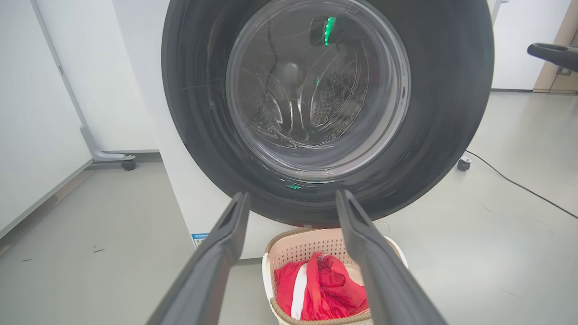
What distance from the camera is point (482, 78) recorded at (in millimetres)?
268

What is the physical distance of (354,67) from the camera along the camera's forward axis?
1.298 feet

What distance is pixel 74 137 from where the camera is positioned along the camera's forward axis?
901mm

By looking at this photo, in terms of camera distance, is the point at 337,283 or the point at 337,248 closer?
the point at 337,283

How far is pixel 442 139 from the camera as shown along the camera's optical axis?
32.0 centimetres

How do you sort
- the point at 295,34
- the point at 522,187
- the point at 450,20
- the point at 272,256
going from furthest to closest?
the point at 522,187 > the point at 272,256 > the point at 295,34 > the point at 450,20

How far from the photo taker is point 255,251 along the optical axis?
56.4 centimetres

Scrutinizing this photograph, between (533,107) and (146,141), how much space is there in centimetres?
332.7

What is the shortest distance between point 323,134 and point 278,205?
0.566 ft

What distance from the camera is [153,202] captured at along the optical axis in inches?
32.58

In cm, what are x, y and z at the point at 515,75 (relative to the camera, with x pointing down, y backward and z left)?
(-105.4, -265.3, -284.7)

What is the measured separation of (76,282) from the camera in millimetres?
540

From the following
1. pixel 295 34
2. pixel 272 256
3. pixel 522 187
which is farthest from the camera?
pixel 522 187

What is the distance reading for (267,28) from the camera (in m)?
0.347

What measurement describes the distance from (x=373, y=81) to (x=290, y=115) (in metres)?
0.166

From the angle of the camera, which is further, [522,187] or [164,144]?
[522,187]

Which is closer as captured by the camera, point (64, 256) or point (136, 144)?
point (64, 256)

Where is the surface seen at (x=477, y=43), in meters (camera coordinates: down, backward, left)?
(-0.138, -0.253, -0.224)

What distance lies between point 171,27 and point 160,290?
1.863 ft

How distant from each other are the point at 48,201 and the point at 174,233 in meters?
0.603

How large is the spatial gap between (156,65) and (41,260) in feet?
2.319

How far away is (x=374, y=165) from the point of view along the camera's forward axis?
0.399 metres

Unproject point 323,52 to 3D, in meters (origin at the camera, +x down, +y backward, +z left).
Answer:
(-0.186, -0.384, -0.062)
